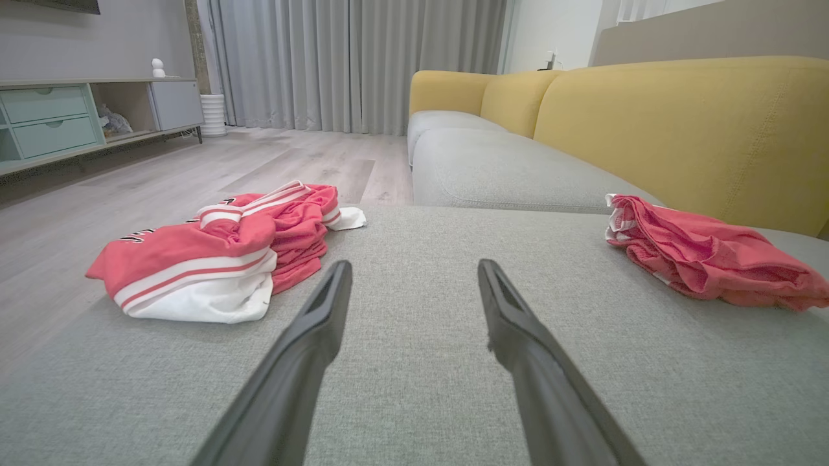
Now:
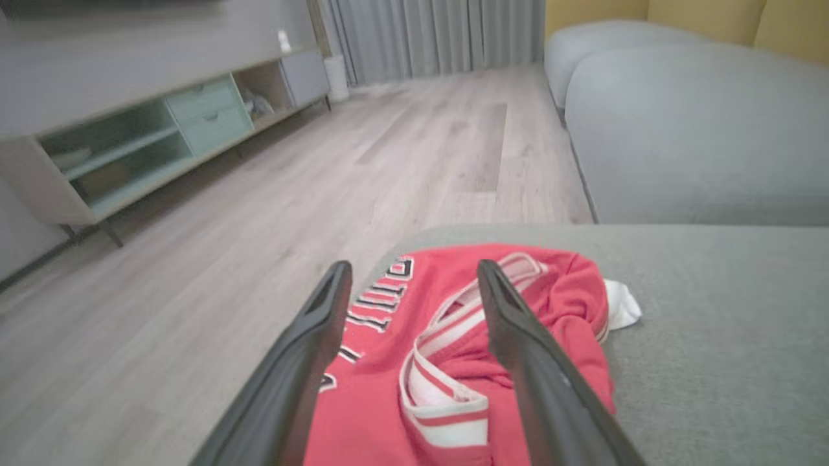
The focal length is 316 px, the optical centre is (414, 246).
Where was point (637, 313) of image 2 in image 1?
[363, 221]
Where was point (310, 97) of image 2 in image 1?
[179, 125]
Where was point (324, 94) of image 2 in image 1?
[196, 126]
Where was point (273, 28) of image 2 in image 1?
[148, 55]
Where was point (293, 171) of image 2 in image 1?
[147, 190]
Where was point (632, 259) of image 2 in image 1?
[380, 209]
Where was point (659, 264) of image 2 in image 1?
[392, 211]
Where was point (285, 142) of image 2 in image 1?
[142, 164]
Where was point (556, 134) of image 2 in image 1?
[407, 186]
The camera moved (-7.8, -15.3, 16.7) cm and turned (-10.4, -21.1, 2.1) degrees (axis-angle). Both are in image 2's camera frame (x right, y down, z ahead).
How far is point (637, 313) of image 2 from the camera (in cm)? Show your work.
In image 1: (363, 221)
Lens distortion: small
Corrected for the turn = (363, 221) rotated by (10.4, 21.1, -2.1) degrees = (479, 160)
Disparity in x = 479 - 637 = -158 px
Pixels from centre = 479 - 414 = 65 px
Depth = (focal length × move right - pixels from centre × move ahead) / disparity = (316 × (-7.8) - 65 × 16.7) / (-158) = (-2464.8 - 1085.5) / (-158) = -3550.3 / (-158) = 22.5 cm
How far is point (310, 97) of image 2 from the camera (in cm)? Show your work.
In image 1: (179, 125)
Lens distortion: small
Corrected for the turn = (179, 125) rotated by (10.4, 21.1, -2.1) degrees = (311, 89)
Disparity in y = 89 - 97 = -8 px, too small to triangulate
Depth by eye ≈ 249.5 cm
